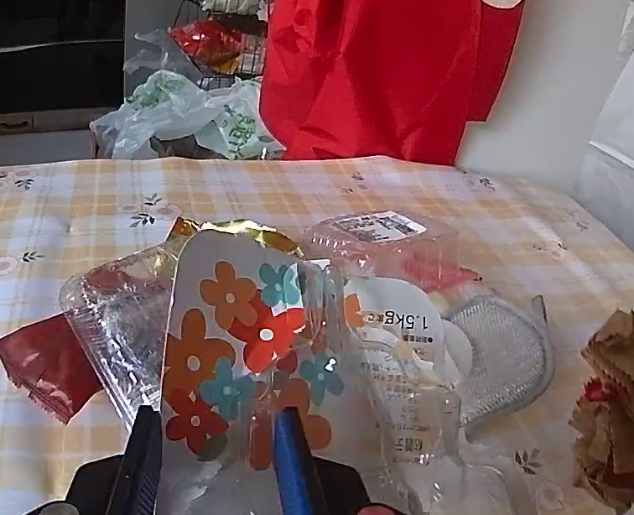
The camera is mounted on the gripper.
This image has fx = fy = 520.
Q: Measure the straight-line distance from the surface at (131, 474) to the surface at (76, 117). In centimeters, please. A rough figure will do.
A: 201
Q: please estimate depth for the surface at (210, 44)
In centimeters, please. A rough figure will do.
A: 135
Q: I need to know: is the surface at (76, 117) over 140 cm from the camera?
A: yep
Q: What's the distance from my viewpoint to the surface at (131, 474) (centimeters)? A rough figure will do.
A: 9
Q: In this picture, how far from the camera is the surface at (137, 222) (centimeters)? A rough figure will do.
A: 49
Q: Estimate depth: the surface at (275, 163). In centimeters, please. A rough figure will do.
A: 66
